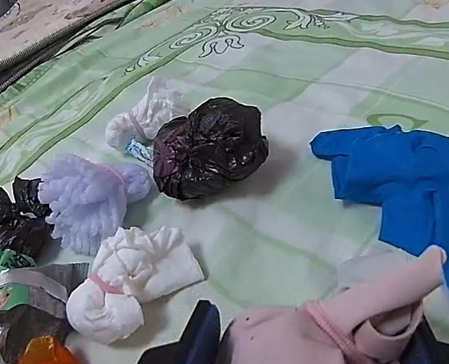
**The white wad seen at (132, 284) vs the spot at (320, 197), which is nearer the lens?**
The white wad seen at (132, 284).

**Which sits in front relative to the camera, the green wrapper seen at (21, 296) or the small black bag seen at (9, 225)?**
The green wrapper.

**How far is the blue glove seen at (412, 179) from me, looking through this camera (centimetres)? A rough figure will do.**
23 cm.

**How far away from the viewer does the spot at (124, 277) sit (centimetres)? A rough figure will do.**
23 cm.

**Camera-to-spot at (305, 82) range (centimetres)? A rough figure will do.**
40 cm.

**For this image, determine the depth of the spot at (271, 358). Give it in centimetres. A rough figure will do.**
10 cm.

